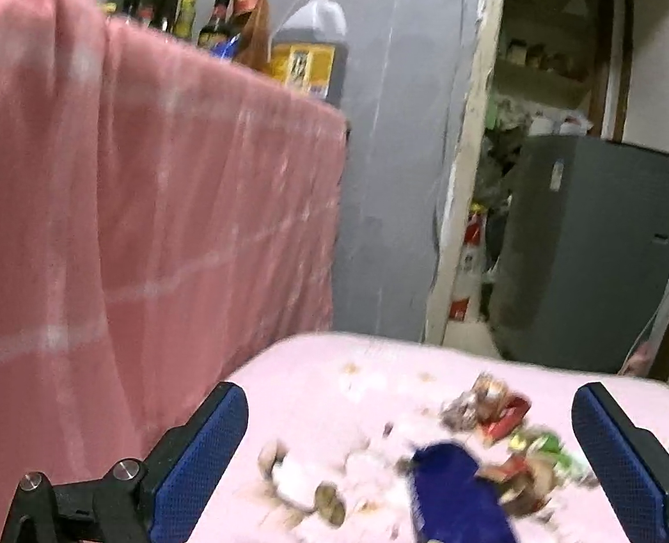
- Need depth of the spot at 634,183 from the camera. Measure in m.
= 0.920
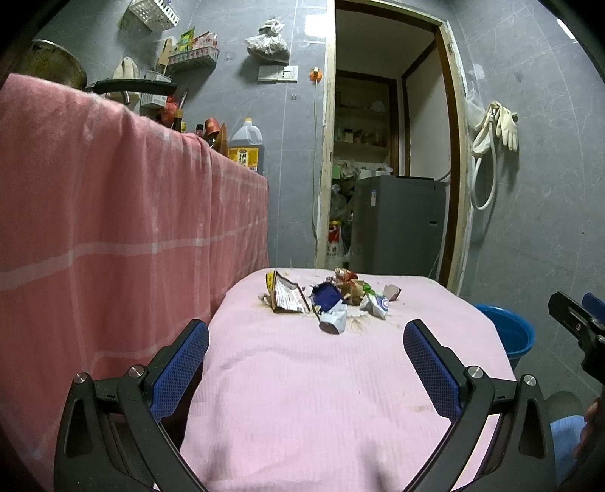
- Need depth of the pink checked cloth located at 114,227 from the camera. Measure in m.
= 0.134
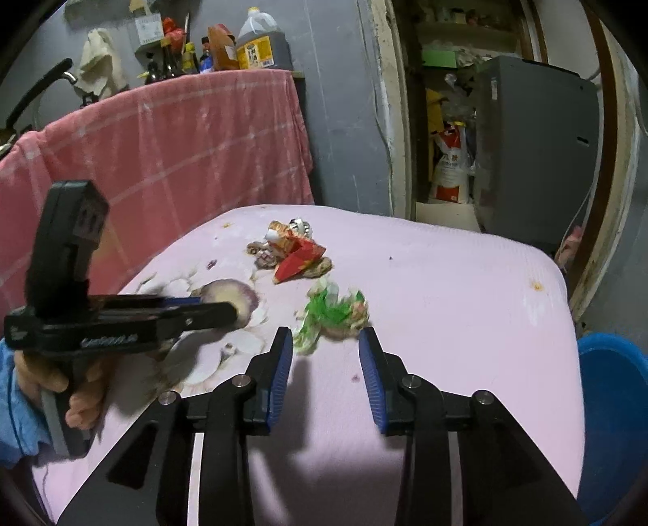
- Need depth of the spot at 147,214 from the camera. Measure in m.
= 0.287
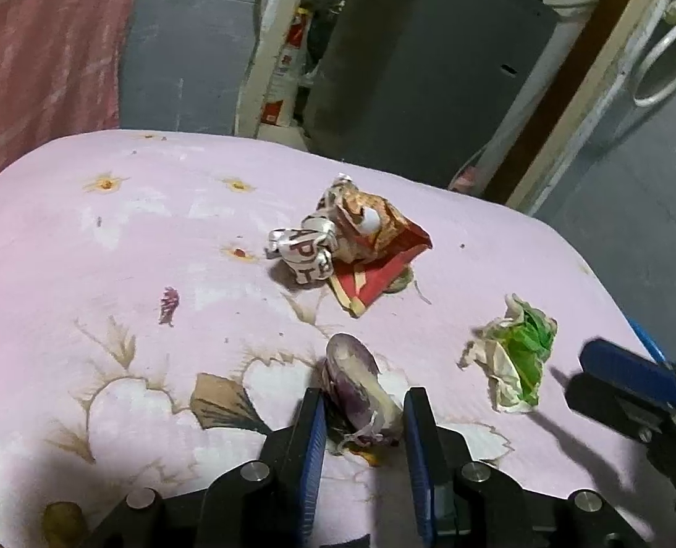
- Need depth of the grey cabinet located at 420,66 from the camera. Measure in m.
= 0.932
